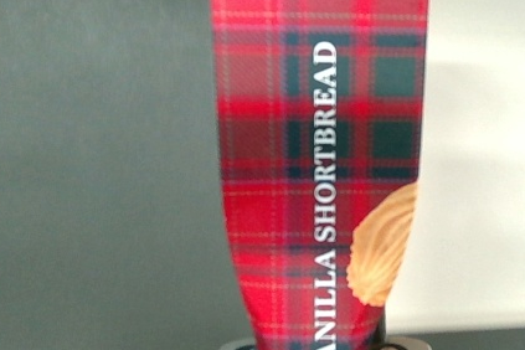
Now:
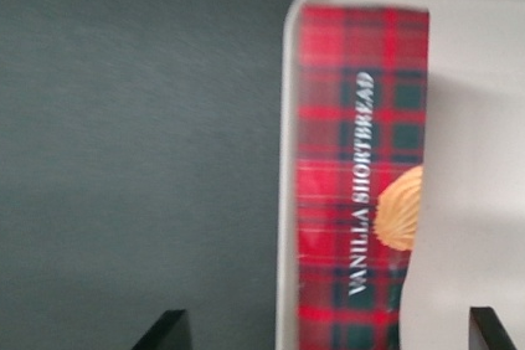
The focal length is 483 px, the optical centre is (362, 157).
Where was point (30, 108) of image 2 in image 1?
[90, 63]
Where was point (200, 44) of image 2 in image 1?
hidden
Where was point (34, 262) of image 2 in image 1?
[105, 180]
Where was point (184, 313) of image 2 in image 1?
on the gripper
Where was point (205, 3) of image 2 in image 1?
out of view
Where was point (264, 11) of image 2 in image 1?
out of view
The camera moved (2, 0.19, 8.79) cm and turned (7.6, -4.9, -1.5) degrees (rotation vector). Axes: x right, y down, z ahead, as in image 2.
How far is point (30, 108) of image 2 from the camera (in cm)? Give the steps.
In image 1: (90, 63)
Lens distortion: small
Without the rotation = (90, 63) rotated by (-7.6, 4.9, 1.5) degrees = (148, 125)
Parallax in x = 148 - 30 = 118 px
Pixels from centre = 148 - 362 = -214 px
Depth = (focal length × move right - pixels from centre × move ahead) / parallax = (483 × 2 - (-214) × 8.79) / 118 = (966 - (-1881.06)) / 118 = 2847.06 / 118 = 24.1 cm
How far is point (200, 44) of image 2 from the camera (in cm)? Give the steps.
In image 1: hidden, so can't triangulate
Depth by eye ≈ 24.5 cm
